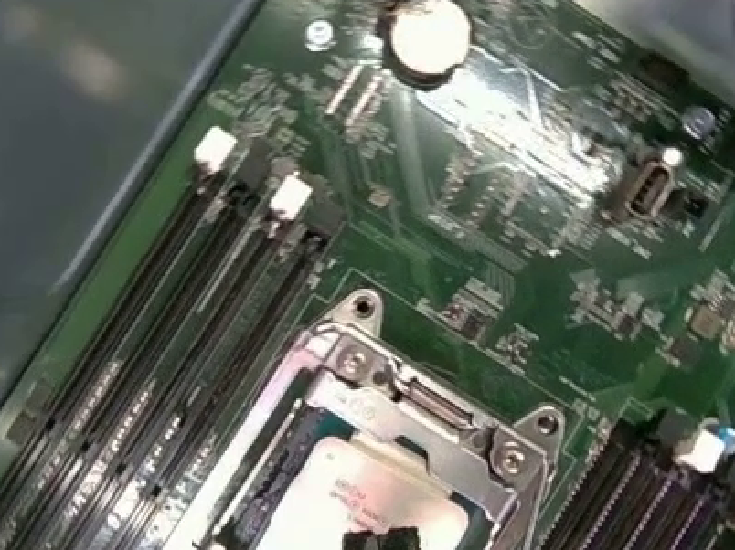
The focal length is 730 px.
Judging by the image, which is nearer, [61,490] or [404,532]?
[404,532]

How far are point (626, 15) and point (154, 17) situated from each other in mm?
136

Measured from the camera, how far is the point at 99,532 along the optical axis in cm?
17.7

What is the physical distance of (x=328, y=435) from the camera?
17.8 centimetres

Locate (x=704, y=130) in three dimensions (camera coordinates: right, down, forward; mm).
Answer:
(88, -38, 192)

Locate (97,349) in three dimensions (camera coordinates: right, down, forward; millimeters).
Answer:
(-67, 18, 176)

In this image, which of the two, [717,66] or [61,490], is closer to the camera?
[61,490]

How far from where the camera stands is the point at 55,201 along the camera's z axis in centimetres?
14.0

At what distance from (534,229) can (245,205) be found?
74 mm

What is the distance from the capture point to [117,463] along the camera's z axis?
17.7 centimetres

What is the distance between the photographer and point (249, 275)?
0.179 meters

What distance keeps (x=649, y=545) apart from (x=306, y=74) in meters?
0.148

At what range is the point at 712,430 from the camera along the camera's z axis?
18.8 cm

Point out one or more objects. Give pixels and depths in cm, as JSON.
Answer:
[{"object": "case wall", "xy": [66, 28], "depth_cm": 10.5}]

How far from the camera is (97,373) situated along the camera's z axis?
0.577 feet

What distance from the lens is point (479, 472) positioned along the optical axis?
18.0cm

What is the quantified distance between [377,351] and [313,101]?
6.5 centimetres
